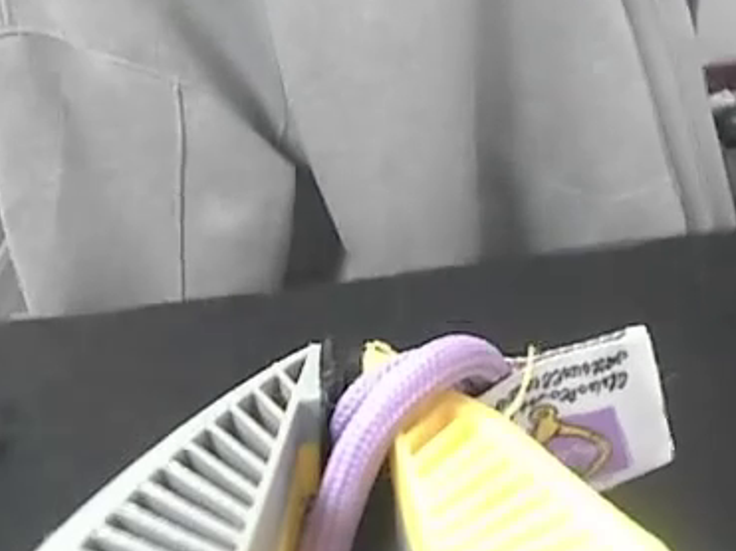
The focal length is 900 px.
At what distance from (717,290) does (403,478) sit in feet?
1.649

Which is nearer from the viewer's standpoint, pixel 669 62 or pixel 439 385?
pixel 439 385

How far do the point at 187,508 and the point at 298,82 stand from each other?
0.613m

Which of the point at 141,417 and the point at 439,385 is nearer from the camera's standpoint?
the point at 439,385

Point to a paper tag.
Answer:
(584, 395)

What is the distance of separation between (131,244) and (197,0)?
21.0 cm

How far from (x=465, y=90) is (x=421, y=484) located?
60.7 centimetres

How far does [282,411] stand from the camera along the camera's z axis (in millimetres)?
119

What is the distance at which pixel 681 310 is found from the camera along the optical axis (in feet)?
1.818

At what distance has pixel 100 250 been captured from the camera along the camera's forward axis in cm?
74.5

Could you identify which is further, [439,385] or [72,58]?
[72,58]

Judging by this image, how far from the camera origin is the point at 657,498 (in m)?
0.460

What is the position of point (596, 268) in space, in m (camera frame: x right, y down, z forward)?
(0.155, -0.004, 0.599)

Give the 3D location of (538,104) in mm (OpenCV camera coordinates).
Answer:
(137, -137, 703)

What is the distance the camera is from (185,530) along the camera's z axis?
9.7 centimetres

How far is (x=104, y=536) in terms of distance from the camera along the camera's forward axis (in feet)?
0.304

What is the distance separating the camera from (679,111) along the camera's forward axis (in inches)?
28.84

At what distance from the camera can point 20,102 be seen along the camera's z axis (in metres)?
0.691
